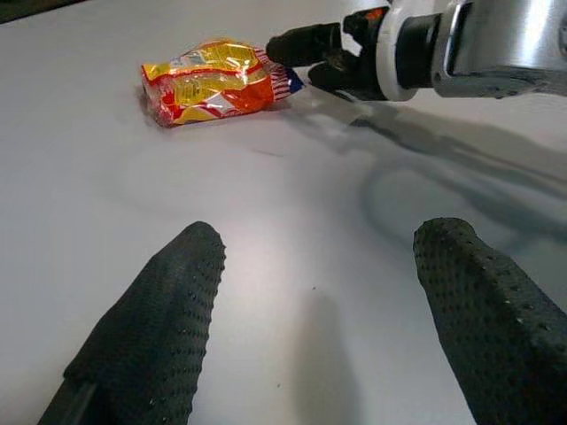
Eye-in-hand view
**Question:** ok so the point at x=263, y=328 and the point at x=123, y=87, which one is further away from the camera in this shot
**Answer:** the point at x=123, y=87

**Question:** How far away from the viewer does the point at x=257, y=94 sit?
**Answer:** 0.259 m

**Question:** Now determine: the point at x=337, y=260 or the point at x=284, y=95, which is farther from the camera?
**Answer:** the point at x=284, y=95

